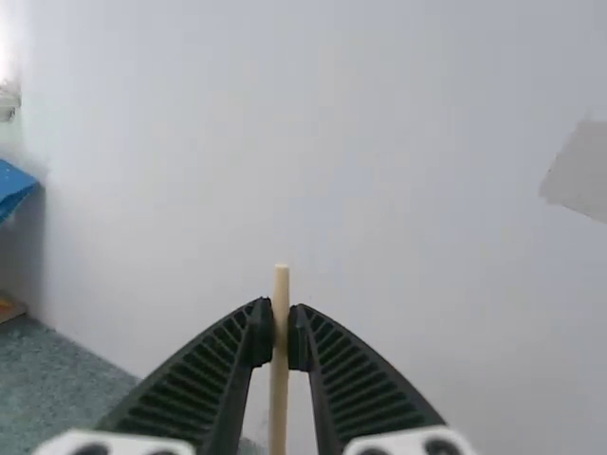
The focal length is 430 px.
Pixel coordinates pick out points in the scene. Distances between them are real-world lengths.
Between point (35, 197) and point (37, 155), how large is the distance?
0.166ft

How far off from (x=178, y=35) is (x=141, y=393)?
0.349m

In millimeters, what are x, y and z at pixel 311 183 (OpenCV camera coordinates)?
(-1, -37, 356)

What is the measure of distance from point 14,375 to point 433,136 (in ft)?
1.614

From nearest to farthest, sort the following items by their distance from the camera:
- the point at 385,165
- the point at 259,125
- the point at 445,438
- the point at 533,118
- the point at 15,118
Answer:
the point at 445,438 < the point at 533,118 < the point at 385,165 < the point at 259,125 < the point at 15,118

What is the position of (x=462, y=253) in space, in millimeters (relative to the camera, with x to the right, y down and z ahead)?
(114, 19, 326)

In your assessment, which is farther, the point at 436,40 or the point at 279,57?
the point at 279,57

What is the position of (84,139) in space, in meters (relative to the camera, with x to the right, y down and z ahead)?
(-0.231, -0.090, 0.436)

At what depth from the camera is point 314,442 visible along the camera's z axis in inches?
17.01

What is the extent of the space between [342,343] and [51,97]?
0.460m

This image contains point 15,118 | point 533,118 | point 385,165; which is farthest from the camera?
point 15,118

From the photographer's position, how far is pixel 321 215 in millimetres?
361

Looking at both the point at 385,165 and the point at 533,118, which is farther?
the point at 385,165

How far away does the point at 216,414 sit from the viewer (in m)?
0.084

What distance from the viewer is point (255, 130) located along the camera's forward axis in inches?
14.23

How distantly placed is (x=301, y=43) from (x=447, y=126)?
126 millimetres

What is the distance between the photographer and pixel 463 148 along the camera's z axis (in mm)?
305

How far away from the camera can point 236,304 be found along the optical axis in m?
0.424

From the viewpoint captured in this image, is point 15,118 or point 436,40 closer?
point 436,40

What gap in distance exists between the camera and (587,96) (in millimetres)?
269

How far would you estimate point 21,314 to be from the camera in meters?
0.547

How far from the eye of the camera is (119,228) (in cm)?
45.4

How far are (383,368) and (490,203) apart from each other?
0.807 feet
